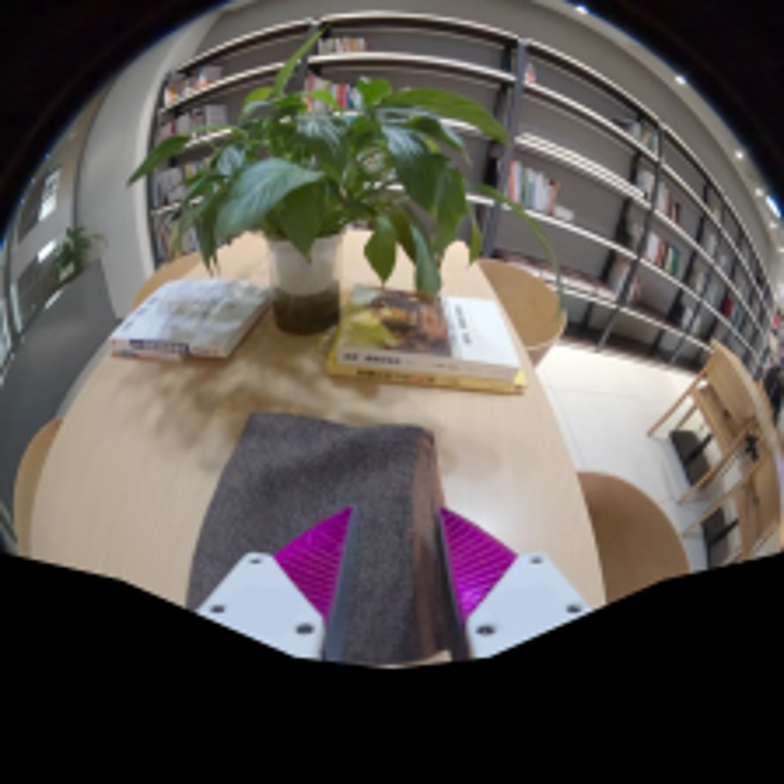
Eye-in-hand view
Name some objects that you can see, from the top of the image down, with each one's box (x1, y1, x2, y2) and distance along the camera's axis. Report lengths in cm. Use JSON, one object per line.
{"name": "wooden chair", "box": [133, 256, 200, 308], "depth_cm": 62.1}
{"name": "wooden chair", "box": [480, 259, 567, 364], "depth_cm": 70.9}
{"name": "book", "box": [108, 280, 273, 357], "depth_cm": 35.3}
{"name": "book", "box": [336, 287, 522, 382], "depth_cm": 34.7}
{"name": "book", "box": [326, 343, 525, 396], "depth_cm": 33.8}

